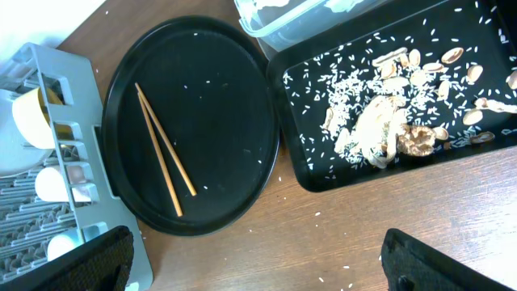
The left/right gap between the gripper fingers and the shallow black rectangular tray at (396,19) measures 17 cm to the right.
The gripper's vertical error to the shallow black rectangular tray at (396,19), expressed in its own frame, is 8 cm up.
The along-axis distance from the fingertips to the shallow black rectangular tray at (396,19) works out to 28 cm.
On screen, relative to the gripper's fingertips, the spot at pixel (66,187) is higher.
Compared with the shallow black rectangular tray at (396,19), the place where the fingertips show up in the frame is lower.
